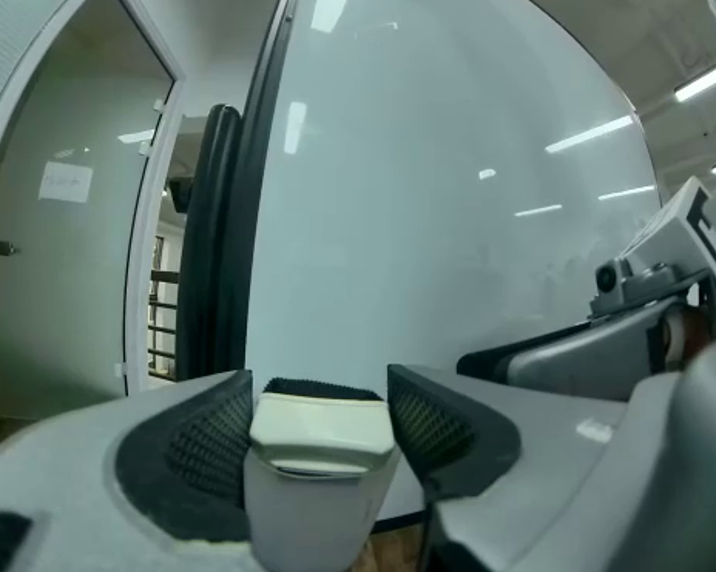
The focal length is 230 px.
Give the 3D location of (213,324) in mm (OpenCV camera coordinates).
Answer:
(-79, 23, 114)

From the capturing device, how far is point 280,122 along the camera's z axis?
124 millimetres

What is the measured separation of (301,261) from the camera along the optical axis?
135 mm

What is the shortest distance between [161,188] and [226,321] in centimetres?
159.1

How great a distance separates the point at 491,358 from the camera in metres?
0.145

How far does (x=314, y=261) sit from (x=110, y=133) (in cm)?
152.4

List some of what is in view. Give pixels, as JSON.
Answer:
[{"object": "cream eraser", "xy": [309, 486]}]

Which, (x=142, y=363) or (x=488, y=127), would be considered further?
(x=142, y=363)

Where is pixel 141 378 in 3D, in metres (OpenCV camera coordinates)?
(-1.339, 0.647, 1.059)

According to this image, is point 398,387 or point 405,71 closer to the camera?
point 398,387

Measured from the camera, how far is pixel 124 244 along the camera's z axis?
36.41 inches

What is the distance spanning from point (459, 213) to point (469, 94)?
0.406ft

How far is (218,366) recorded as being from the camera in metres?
0.117

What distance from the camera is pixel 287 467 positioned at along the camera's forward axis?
65 millimetres

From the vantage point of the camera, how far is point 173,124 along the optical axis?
987 mm

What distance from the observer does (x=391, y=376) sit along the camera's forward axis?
0.093m

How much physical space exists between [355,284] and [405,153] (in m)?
0.100
